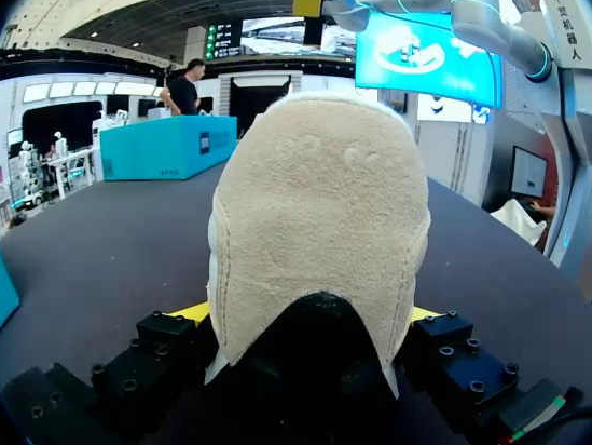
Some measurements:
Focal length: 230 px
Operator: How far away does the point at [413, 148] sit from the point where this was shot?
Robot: 6.2 cm
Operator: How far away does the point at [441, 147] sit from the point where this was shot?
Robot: 342.3 cm
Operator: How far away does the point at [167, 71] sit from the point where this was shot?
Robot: 546.4 cm
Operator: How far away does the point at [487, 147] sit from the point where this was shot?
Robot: 128.6 cm
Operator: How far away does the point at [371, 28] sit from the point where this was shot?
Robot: 111.1 cm
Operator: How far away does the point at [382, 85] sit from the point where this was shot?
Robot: 126.0 cm
